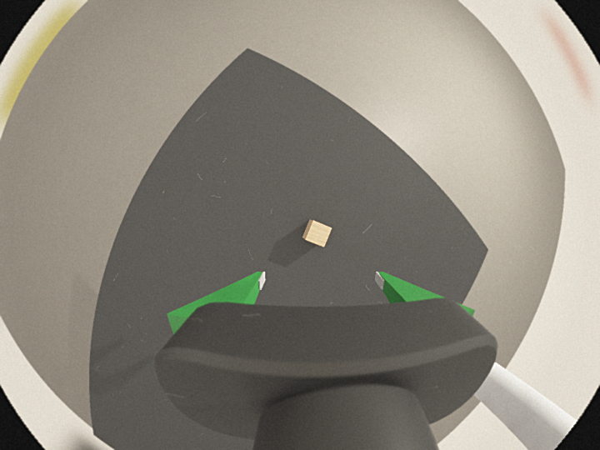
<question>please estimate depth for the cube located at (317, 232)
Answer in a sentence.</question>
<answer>I'd say 10.0 inches.</answer>
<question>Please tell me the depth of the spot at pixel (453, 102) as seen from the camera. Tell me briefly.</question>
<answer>Roughly 48.8 inches from the viewpoint.</answer>
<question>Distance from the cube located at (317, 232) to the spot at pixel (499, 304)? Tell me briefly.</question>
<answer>Straight line: 104.9 inches.</answer>
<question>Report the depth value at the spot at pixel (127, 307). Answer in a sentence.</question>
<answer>It's about 9.7 inches away.</answer>
